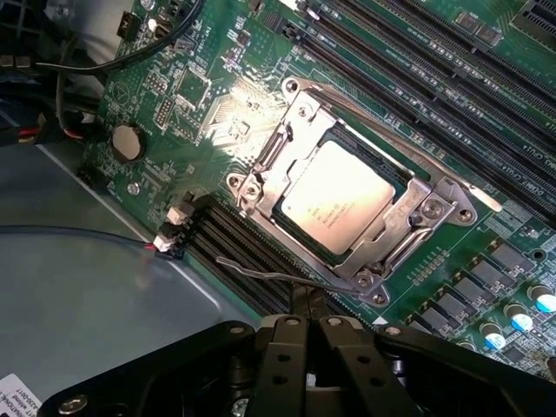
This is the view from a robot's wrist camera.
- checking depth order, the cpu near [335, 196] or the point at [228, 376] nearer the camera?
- the point at [228, 376]
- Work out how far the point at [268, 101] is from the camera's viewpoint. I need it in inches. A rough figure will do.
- approx. 6 inches
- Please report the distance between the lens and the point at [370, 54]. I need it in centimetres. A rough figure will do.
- approx. 14 centimetres
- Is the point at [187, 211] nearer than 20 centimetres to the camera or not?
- yes
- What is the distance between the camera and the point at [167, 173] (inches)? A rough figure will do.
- approx. 8 inches
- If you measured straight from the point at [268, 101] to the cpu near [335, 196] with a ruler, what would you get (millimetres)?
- approx. 56 millimetres
